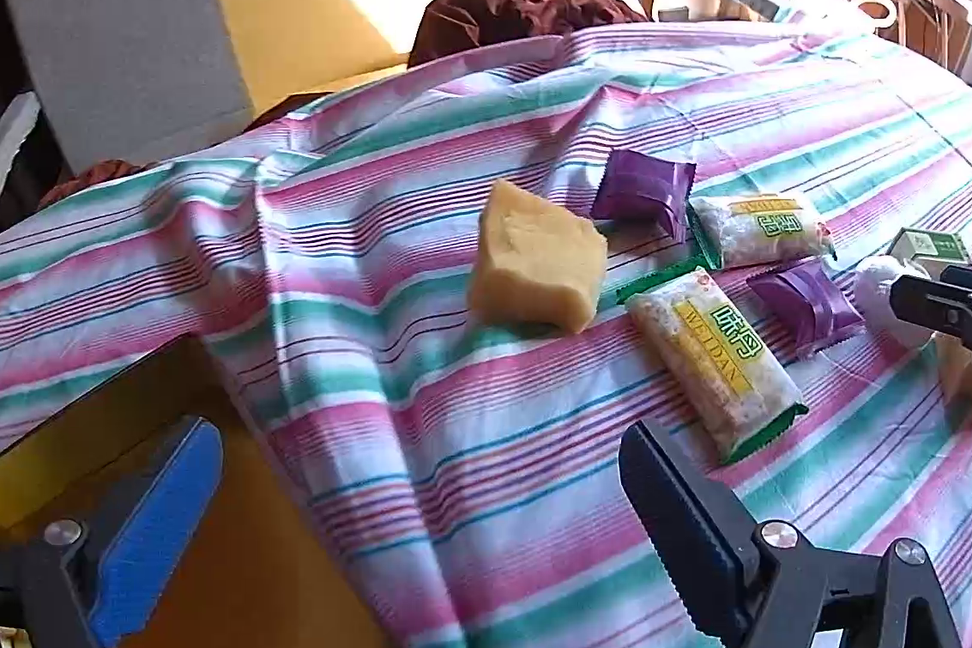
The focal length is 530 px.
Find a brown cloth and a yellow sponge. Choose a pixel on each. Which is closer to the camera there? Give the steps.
Brown cloth: pixel (476, 14), depth: about 56.8 cm
Yellow sponge: pixel (543, 257), depth: about 24.7 cm
Comparison: 24.7 < 56.8
Answer: yellow sponge
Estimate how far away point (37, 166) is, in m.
0.804
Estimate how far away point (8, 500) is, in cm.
21.1
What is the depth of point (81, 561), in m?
0.061
